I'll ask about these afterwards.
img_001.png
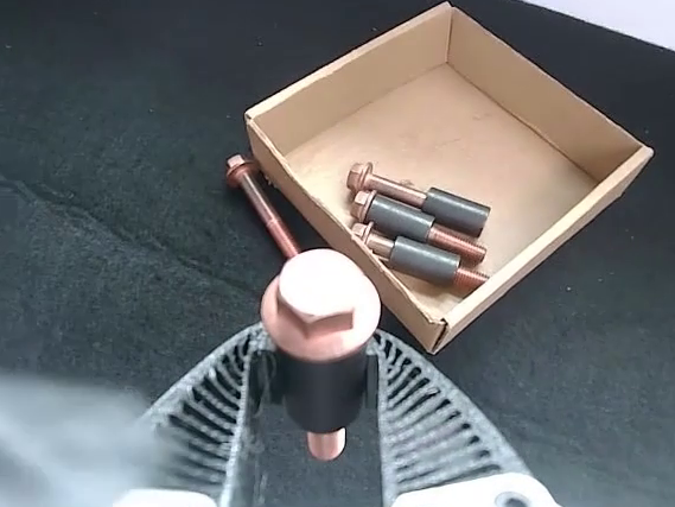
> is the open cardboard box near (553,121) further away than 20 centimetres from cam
yes
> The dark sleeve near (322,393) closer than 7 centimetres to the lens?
no
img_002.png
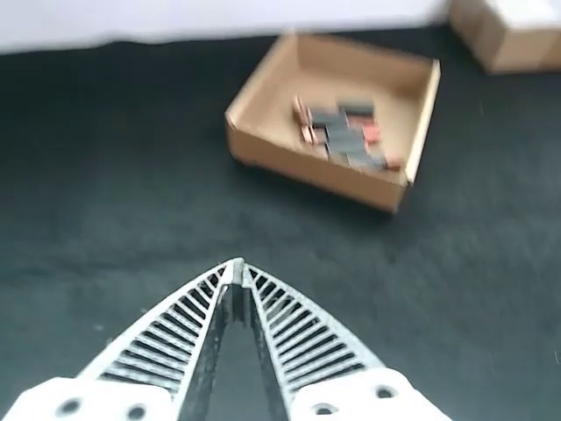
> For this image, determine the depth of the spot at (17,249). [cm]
27.9 centimetres
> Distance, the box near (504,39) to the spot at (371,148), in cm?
22.7 centimetres
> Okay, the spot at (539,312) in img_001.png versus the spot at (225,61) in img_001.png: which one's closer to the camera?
the spot at (539,312) in img_001.png
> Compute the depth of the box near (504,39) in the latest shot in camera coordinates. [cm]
44.0 centimetres
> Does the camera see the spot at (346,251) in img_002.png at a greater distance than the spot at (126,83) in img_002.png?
no
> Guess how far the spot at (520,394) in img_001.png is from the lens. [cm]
27.8 centimetres
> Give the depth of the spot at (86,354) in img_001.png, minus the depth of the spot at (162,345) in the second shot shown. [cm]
19.7 centimetres
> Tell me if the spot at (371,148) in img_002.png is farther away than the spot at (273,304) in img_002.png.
yes
